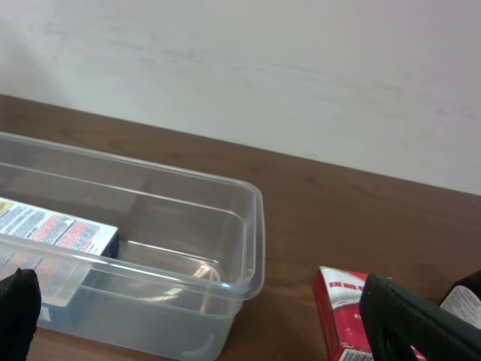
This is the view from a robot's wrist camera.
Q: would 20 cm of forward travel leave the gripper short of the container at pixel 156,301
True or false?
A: false
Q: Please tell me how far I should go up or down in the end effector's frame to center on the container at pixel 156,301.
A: 9.3 cm down
